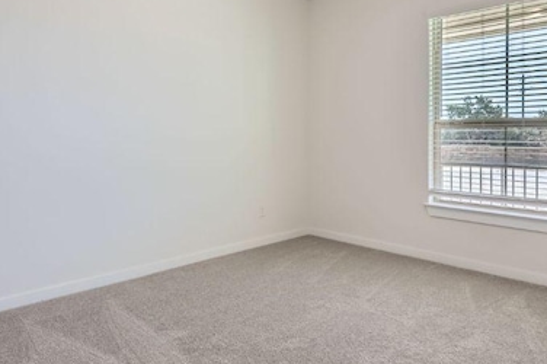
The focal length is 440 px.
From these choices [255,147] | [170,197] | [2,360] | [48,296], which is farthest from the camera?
[255,147]

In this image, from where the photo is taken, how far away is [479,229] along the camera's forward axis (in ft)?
12.7

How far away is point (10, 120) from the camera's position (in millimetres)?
2690

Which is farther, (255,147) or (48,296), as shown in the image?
(255,147)

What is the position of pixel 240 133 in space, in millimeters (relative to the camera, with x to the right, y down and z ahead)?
(-331, -489, 4257)

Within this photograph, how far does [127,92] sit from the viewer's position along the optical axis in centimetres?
331

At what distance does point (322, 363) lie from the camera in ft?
7.60

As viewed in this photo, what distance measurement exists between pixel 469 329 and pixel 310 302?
95cm

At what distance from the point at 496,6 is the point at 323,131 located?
1.99 metres

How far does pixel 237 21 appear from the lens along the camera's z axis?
4.12 metres

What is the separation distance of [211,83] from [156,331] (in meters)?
2.22

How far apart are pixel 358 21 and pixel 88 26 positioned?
2.68 metres

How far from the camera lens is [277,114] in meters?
4.63

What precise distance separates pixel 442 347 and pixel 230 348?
3.71ft

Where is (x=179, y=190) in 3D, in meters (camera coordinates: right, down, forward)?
(-0.83, 0.06, 3.78)

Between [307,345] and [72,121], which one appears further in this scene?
[72,121]

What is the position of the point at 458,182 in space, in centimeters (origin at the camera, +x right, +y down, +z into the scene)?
(160, -2, 402)

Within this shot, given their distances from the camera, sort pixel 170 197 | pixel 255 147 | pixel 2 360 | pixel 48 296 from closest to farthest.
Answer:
pixel 2 360 < pixel 48 296 < pixel 170 197 < pixel 255 147

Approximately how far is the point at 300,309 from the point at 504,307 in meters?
1.33

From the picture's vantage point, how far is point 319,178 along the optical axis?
497cm

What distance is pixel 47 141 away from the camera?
2.88 meters

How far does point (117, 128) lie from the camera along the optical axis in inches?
129

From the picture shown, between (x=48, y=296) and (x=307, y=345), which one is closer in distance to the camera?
(x=307, y=345)
